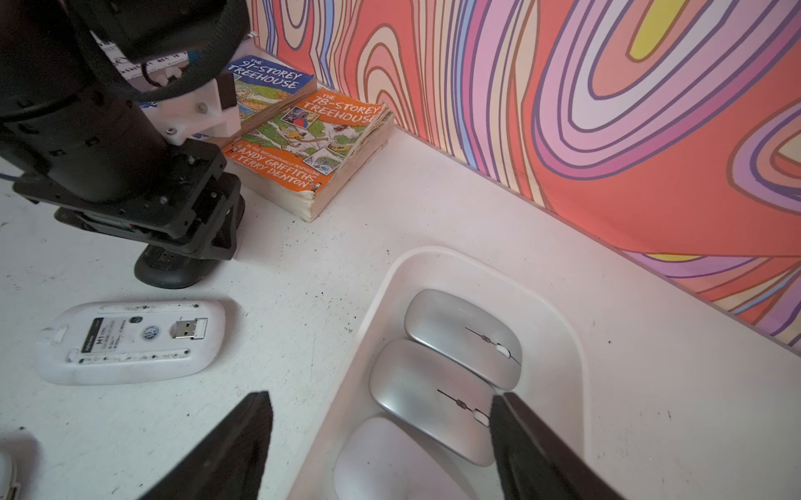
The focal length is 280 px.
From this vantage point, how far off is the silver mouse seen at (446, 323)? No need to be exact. 263 mm
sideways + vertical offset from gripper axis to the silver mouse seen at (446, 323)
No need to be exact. right 54 mm, down 88 mm
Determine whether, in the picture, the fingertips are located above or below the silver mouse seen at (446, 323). below
